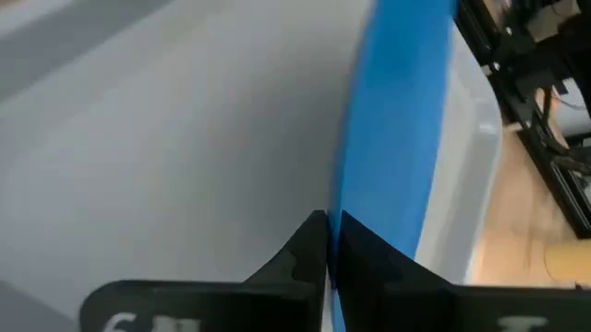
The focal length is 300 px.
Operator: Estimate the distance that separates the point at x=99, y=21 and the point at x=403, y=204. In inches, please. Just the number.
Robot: 6.8
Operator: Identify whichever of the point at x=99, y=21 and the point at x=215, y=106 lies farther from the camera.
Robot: point at x=215, y=106
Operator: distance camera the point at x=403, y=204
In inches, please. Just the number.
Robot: 6.1
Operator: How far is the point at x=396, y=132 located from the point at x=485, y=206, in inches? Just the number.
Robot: 9.8
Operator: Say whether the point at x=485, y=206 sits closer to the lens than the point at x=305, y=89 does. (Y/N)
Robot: N
